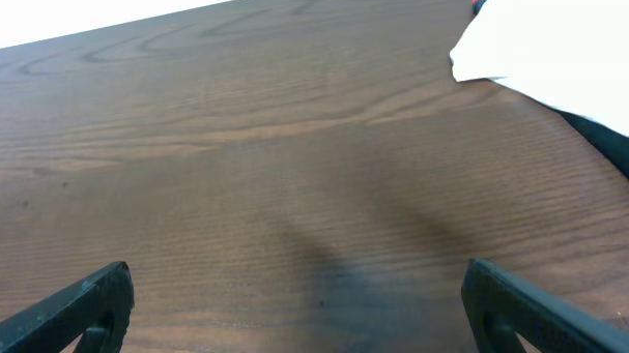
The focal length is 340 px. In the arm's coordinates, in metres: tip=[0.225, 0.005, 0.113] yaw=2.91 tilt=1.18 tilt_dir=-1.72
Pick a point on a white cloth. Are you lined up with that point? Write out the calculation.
White cloth: pixel (544, 40)
Where the gripper would land if it went straight down: below the picture
Gap right in the picture ≈ 0.226 m
Gap up in the picture ≈ 0.272 m
Picture right, in the arm's axes = (cos(yaw), sin(yaw)) = (cos(2.91), sin(2.91)) = (-0.973, 0.230)
Picture up, in the arm's axes = (-sin(yaw), cos(yaw)) = (-0.230, -0.973)
Move = gap right * picture right + gap up * picture up = 0.226 * (-0.973, 0.230) + 0.272 * (-0.230, -0.973) = (-0.282, -0.213) m
Goal = tip + move = (0.225, 0.005) + (-0.282, -0.213) = (-0.057, -0.208) m
Length of the move = sqrt((-0.282)^2 + (-0.213)^2) = 0.353 m
Lined up (within 0.02 m)? 0.353 >= 0.02, so no
